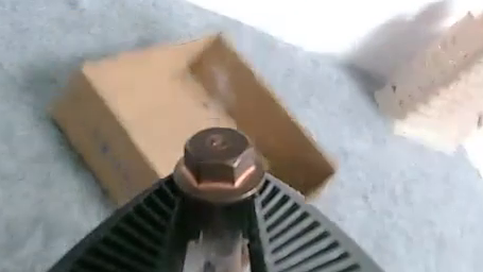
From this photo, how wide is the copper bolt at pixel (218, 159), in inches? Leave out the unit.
0.8
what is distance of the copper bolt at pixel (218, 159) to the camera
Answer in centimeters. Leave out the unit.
11.1
